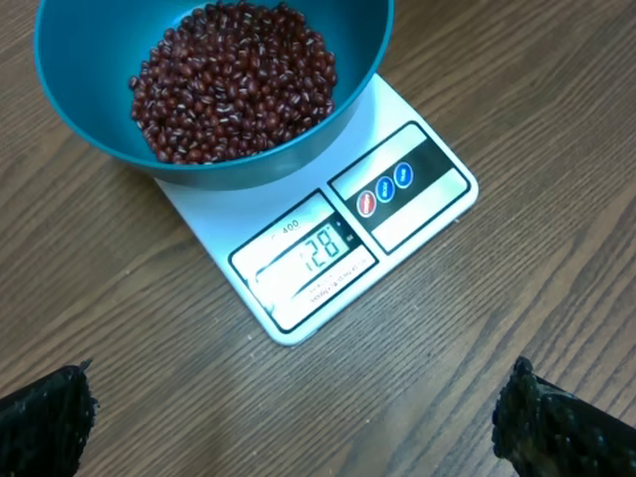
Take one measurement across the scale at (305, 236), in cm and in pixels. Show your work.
Real size ≈ 15.1 cm
Edges: (220, 268), (421, 118)
Apparent size = √((421 - 220)² + (268 - 118)²) = 251 px
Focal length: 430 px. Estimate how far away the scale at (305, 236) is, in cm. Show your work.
Distance from the camera = focal length × real size / apparent size = 430 × 15.1 / 251 = 25.9 cm
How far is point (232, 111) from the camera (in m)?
0.23
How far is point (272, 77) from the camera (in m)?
0.23
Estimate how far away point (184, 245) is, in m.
0.27
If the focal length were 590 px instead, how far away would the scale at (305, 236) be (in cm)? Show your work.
Distance from the camera = focal length × real size / apparent size = 590 × 15.1 / 251 = 35.5 cm
